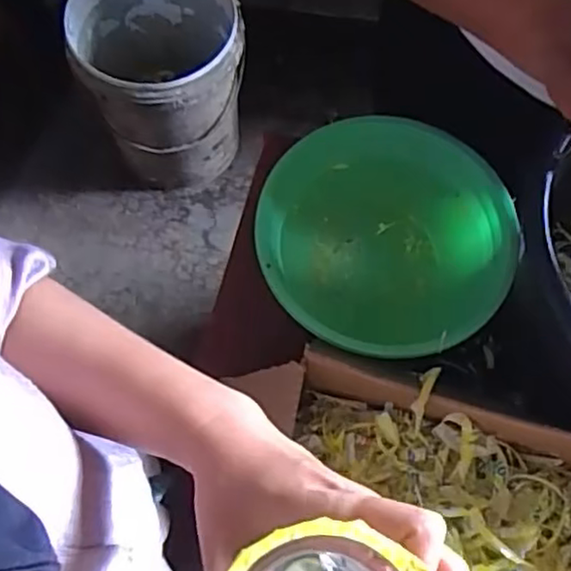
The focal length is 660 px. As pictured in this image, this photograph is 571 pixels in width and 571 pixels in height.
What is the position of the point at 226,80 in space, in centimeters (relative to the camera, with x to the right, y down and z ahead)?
(-10.6, -37.1, 121.2)

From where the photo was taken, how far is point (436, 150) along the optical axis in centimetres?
64.1

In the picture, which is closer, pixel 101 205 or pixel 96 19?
pixel 96 19

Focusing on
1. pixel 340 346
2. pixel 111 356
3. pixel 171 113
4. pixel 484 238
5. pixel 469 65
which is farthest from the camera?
pixel 469 65

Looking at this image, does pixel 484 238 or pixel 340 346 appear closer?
pixel 340 346

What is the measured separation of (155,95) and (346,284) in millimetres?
668

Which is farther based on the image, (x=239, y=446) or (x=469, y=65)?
(x=469, y=65)

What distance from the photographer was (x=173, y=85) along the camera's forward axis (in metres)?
1.145

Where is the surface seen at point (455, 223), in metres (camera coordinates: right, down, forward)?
(0.168, -0.062, 0.652)

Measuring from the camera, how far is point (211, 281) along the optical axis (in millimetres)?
1429

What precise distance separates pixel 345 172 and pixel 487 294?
189 millimetres

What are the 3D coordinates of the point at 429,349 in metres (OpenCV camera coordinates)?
(0.122, 0.054, 0.554)

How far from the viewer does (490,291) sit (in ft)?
1.889

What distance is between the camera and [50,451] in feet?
0.975

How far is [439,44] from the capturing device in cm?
130.1

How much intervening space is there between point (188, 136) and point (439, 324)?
2.766ft

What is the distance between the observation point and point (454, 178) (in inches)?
25.44

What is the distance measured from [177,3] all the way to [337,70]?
36.5 cm

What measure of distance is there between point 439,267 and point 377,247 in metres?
0.064

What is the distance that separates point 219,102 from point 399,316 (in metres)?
0.815

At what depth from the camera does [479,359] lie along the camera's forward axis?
63.7 cm

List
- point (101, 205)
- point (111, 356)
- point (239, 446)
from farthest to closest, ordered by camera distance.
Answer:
point (101, 205) > point (111, 356) > point (239, 446)

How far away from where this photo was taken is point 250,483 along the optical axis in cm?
25.7
